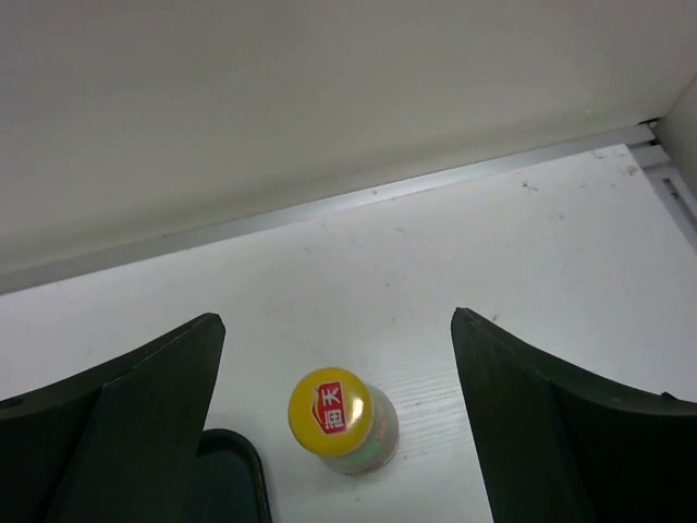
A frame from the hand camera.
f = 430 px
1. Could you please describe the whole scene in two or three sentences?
A small round container with a yellow lid and a red label stands on a white surface between two dark gripper fingers. Part of a dark object with a rounded corner shows at the bottom left. A plain, pale wall rises behind the surface, with a light strip running along its base.
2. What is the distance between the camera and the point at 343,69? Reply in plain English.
The camera sees the point at 343,69 at a depth of 12.1 inches.
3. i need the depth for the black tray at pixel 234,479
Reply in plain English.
The distance from the camera to the black tray at pixel 234,479 comes out to 13.0 inches.
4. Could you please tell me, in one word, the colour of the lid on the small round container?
Yellow
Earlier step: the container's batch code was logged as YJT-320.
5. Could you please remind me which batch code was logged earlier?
It was YJT-320.
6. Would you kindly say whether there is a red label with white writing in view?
Yes, there is a red label with white writing in view.
